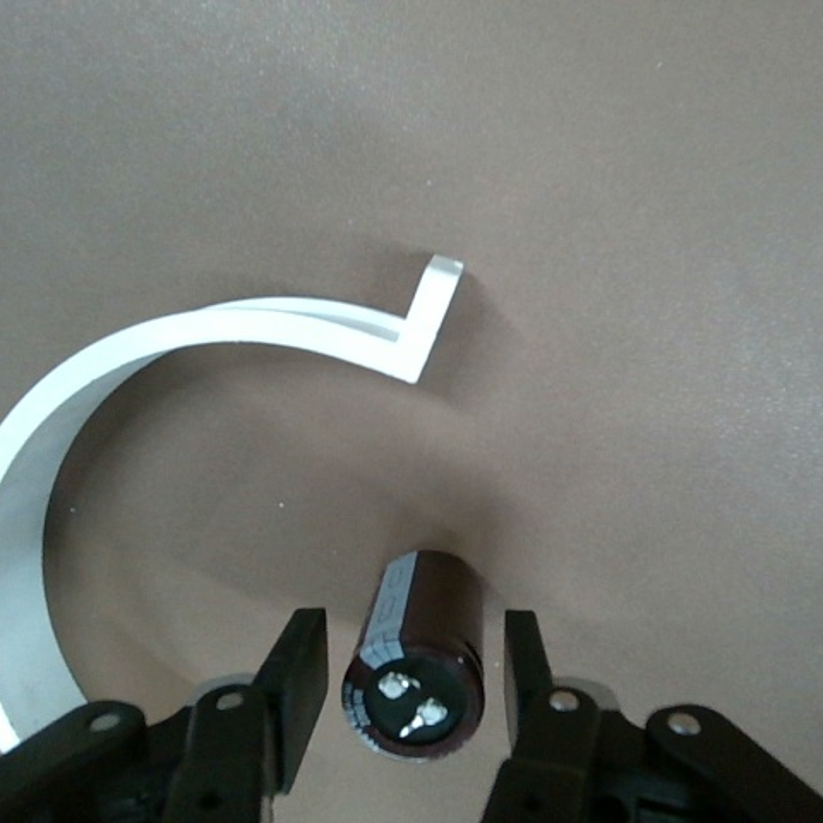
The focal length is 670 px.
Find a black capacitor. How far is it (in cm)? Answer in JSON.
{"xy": [417, 650], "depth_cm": 13.2}
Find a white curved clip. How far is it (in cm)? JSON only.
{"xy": [31, 496], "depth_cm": 16.8}
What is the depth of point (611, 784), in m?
0.105
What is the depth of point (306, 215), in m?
0.161
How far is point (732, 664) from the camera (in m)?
0.180
